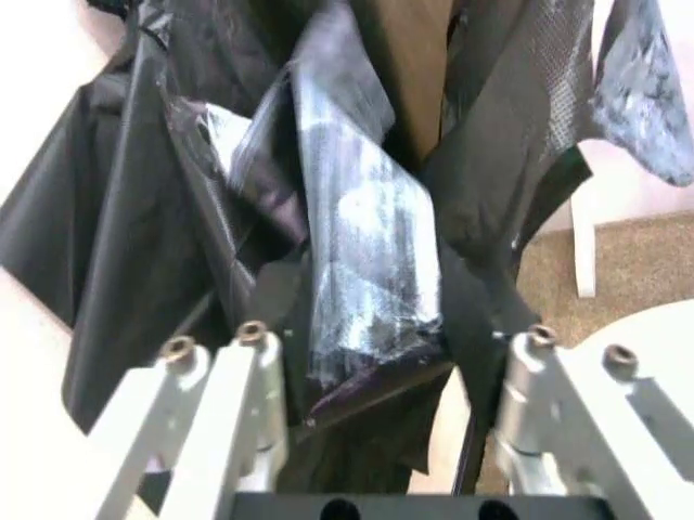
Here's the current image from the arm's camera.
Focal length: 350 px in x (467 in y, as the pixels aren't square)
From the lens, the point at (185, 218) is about 0.184 metres away.
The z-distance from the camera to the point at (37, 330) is 0.169 metres.
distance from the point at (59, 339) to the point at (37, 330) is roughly 0.009 metres
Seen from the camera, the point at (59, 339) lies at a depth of 0.174 metres.
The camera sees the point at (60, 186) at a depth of 0.168 metres.
